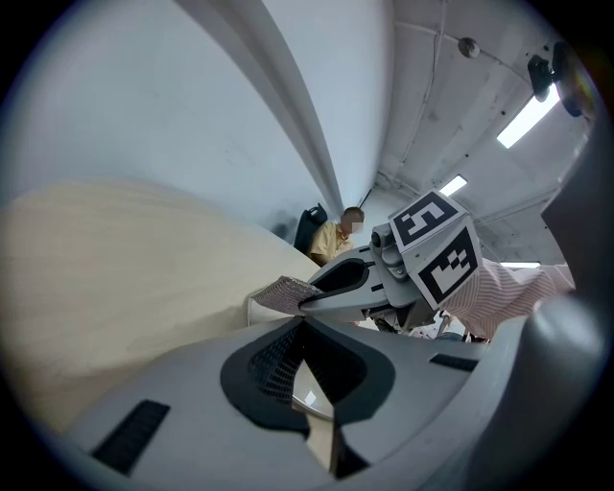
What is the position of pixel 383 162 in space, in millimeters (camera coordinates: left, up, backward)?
(-1864, 1858, -2946)

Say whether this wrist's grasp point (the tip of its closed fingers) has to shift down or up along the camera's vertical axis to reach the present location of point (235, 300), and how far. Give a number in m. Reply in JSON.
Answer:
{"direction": "down", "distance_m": 0.045}

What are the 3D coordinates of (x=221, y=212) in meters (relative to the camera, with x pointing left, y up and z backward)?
(0.390, 0.130, -0.610)

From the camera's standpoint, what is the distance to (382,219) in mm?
3987

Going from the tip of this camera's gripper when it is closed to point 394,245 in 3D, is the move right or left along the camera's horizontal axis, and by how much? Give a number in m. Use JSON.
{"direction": "right", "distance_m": 0.087}

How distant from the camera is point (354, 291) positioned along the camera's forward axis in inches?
5.58

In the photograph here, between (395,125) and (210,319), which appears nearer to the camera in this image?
(210,319)

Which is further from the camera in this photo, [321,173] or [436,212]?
[321,173]

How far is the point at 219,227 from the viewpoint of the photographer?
1.438ft

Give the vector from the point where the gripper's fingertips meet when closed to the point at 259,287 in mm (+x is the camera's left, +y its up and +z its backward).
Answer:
(104, -45, -178)

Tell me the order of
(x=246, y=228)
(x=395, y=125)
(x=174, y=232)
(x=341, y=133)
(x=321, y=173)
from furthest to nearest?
(x=395, y=125)
(x=321, y=173)
(x=341, y=133)
(x=246, y=228)
(x=174, y=232)

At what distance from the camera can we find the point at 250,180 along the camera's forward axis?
2.794ft

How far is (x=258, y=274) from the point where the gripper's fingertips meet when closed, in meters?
0.255

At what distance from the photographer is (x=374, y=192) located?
411.8 cm

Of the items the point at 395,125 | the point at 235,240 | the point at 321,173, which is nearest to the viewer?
the point at 235,240

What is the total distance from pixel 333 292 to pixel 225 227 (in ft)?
1.507

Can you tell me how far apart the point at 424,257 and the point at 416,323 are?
0.094 meters

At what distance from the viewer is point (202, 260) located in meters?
0.246

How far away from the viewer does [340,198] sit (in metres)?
2.120

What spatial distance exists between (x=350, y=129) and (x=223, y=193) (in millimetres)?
1241

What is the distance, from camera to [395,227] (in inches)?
5.31

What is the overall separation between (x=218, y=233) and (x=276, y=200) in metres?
0.864

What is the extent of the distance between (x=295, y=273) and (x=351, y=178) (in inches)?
76.56

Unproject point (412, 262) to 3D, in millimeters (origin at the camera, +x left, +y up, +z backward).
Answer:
(-82, -17, -95)

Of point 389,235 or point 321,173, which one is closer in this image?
point 389,235

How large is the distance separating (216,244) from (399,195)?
478.8 cm

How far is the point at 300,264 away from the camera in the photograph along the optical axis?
0.624m
